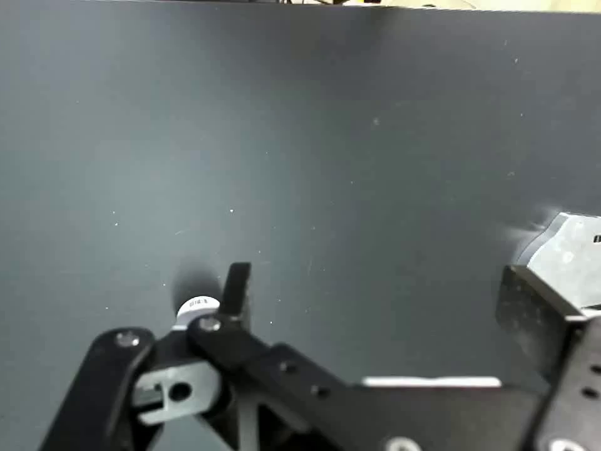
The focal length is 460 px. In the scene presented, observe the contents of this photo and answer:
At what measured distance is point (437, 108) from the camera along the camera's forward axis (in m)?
0.546

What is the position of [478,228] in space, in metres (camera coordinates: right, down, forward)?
(0.236, 0.005, 0.614)

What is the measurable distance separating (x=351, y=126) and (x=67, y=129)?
0.293m

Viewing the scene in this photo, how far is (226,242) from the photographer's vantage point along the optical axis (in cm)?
51.6

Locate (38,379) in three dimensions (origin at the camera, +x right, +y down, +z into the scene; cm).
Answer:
(-28.7, 16.8, 49.7)

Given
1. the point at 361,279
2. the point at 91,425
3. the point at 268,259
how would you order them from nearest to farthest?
the point at 91,425
the point at 268,259
the point at 361,279

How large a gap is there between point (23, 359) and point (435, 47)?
1.860 ft

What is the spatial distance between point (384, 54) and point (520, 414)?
47.9cm

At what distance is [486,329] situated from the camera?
669mm

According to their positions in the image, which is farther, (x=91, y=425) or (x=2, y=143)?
(x=2, y=143)

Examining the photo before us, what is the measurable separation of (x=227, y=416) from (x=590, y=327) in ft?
0.303

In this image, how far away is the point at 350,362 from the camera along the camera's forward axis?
0.616m

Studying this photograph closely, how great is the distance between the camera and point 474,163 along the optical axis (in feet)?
1.914

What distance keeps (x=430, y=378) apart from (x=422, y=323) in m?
0.094

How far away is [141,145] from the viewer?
459 mm

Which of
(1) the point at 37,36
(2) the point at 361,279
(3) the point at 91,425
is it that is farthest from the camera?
(2) the point at 361,279

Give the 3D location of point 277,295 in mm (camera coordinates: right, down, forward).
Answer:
(-29, 85, 554)

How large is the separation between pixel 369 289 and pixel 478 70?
0.296 metres

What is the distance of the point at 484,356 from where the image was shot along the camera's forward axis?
2.242 ft

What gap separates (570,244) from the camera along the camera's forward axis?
0.640 meters

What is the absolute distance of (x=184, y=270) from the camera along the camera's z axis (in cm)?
51.1

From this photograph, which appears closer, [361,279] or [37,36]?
[37,36]

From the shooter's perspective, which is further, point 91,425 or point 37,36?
point 37,36
